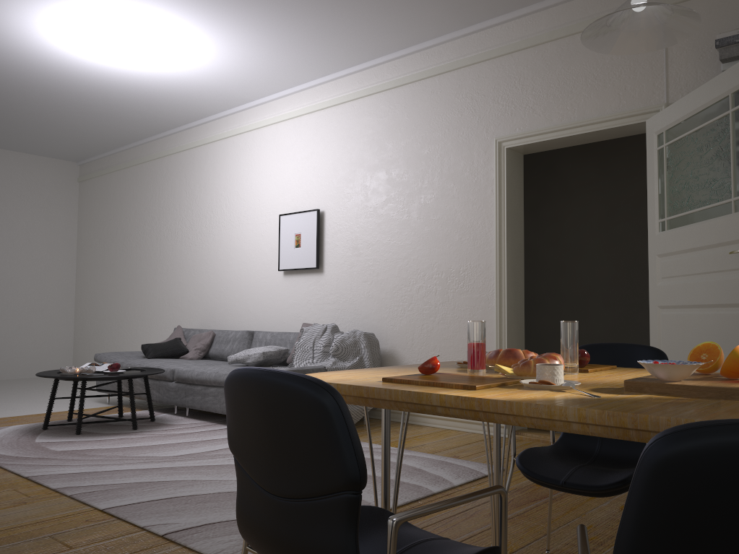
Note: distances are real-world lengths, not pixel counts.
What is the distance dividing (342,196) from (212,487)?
10.8ft

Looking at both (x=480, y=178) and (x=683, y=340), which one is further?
(x=480, y=178)

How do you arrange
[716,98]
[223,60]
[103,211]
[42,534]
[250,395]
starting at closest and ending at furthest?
1. [250,395]
2. [42,534]
3. [716,98]
4. [223,60]
5. [103,211]

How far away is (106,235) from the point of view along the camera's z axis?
9.23 meters

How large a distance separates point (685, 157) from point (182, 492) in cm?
329

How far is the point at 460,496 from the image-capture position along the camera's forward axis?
112 cm

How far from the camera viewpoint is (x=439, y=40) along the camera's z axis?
5276 mm

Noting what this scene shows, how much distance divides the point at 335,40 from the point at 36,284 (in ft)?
21.1

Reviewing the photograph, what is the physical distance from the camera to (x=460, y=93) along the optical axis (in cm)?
516

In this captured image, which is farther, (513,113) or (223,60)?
(223,60)

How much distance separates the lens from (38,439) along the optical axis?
4.63m

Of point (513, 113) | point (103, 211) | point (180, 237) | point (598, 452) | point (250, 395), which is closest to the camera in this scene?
point (250, 395)

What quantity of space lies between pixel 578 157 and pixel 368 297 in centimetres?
387

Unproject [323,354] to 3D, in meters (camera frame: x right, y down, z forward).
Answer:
(-0.37, 0.64, 5.30)

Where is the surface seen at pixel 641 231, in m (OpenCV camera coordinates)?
(3.20, -0.54, 7.42)

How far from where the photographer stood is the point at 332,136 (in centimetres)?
616

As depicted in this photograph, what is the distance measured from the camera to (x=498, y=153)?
4863 mm

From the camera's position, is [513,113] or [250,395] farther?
[513,113]

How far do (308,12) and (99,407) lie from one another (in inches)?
164

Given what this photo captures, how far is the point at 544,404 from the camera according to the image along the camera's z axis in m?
1.11

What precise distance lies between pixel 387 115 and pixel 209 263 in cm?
295

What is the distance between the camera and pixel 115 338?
8903 millimetres

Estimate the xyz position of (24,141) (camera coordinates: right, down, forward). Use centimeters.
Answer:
(-460, -181, 874)
